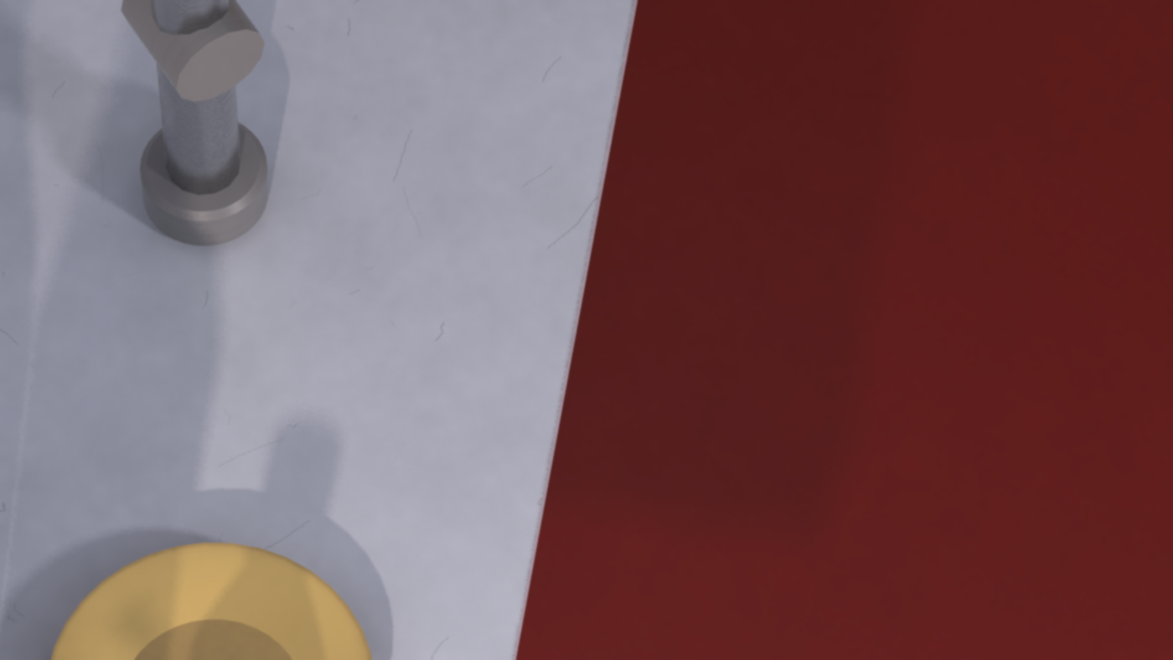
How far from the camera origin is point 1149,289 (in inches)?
139.91

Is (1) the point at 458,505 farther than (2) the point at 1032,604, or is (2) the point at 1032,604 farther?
(2) the point at 1032,604

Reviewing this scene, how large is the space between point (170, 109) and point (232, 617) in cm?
28.5

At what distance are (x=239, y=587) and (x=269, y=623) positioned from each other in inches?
1.03

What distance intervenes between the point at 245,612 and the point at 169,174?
0.885 ft

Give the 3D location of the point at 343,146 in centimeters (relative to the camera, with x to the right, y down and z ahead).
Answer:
(-14.2, -10.7, 262.9)

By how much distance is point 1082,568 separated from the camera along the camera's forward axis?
342.6 centimetres

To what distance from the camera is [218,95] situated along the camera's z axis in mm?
2488

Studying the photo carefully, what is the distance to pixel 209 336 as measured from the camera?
100.83 inches

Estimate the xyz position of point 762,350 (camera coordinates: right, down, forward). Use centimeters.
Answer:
(13.7, 1.6, 351.4)

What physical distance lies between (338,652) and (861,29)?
1343mm

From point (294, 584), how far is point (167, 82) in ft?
0.934

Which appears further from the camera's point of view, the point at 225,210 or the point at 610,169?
the point at 610,169

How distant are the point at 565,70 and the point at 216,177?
9.18 inches

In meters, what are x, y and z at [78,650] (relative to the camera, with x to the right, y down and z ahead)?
(-0.275, 0.174, 2.440)

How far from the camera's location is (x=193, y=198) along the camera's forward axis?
8.419 ft

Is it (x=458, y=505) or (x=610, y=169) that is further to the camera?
(x=610, y=169)

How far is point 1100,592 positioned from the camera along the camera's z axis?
11.208ft

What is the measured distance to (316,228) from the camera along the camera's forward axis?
2.600m

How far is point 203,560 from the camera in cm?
246.8

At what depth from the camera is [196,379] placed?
2.547 meters
